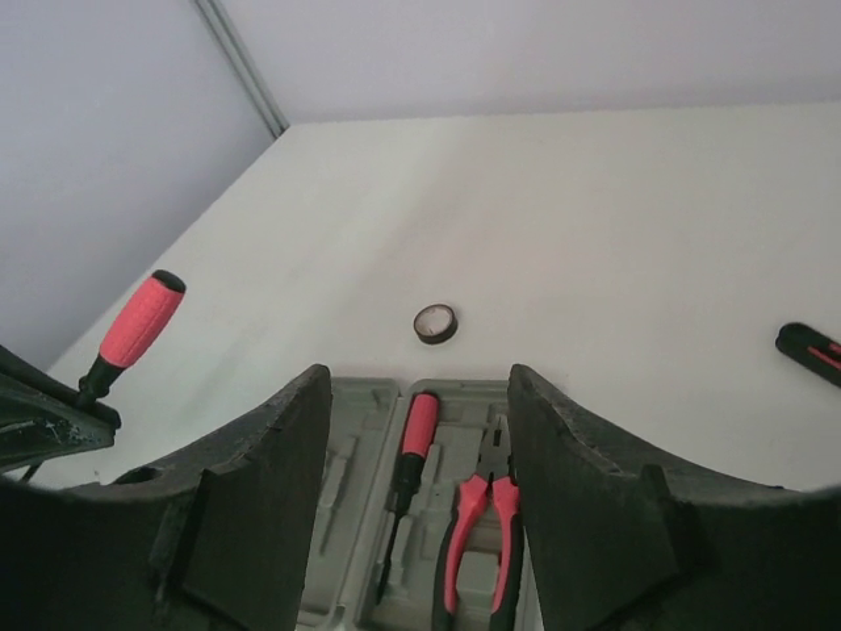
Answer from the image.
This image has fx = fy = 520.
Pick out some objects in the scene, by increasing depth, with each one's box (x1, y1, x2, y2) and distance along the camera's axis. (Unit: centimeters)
- black red utility knife: [775, 322, 841, 386]; 36.6 cm
- red pliers: [431, 414, 524, 631]; 37.4 cm
- gray plastic tool case: [297, 379, 539, 631]; 39.7 cm

